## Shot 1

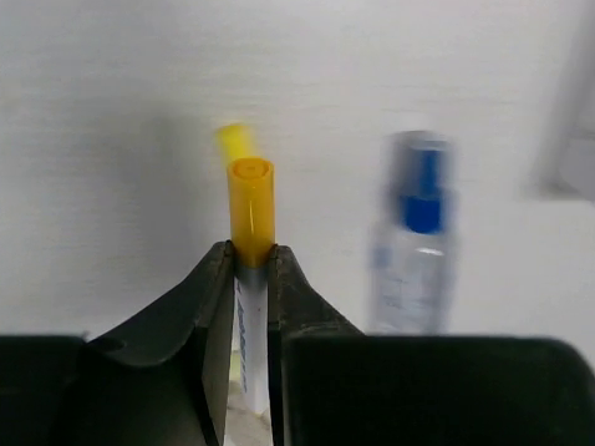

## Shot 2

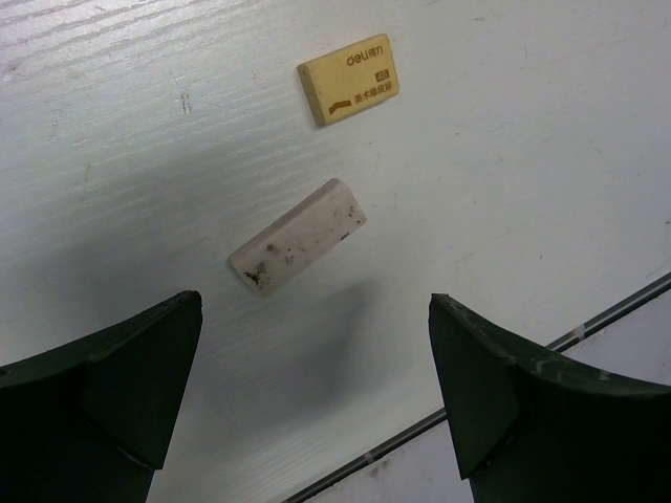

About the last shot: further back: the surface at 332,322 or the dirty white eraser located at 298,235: The surface at 332,322.
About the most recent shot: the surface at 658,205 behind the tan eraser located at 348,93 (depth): 0.109 m.
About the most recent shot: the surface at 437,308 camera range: 0.137 m.
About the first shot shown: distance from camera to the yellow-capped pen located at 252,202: 0.126 m.
